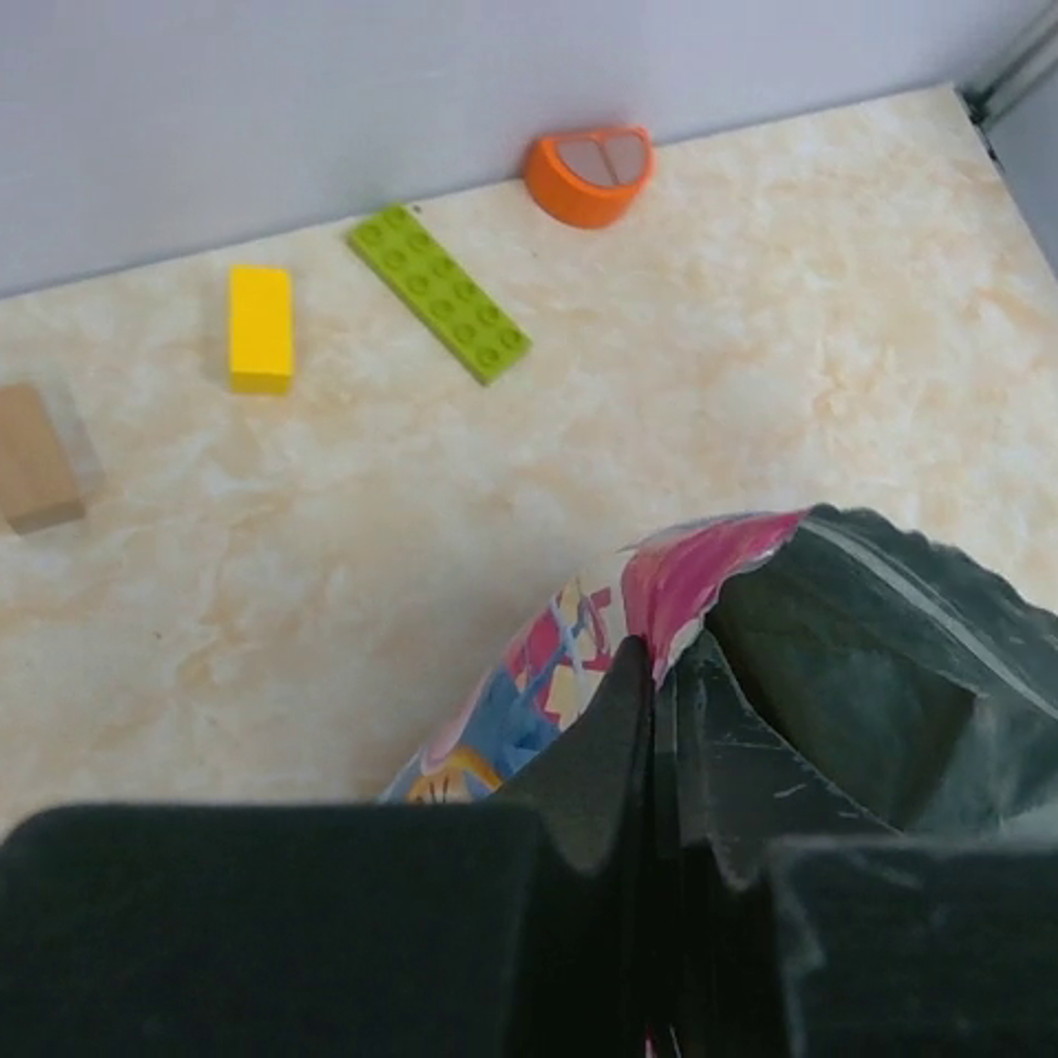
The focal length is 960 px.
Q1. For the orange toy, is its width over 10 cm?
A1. no

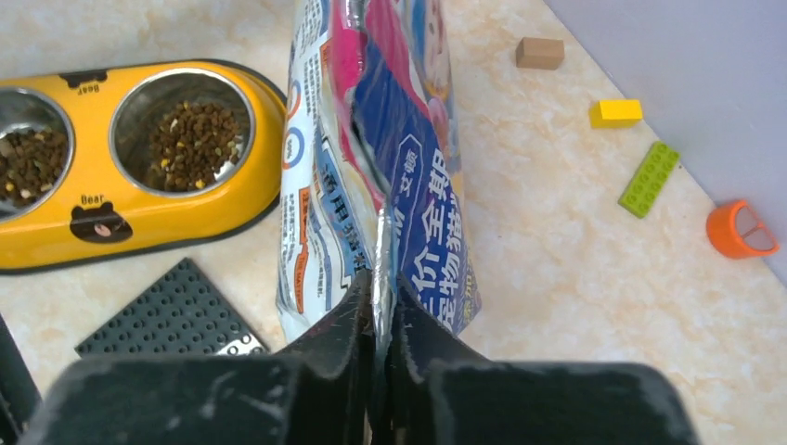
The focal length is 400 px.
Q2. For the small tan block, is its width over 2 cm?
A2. yes

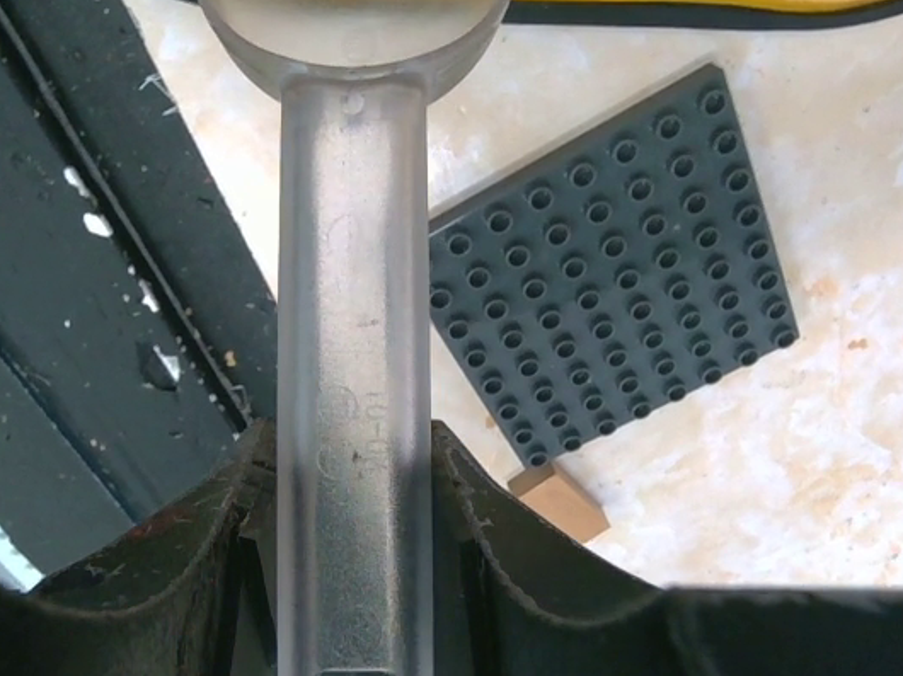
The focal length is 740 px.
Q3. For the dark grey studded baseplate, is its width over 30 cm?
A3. no

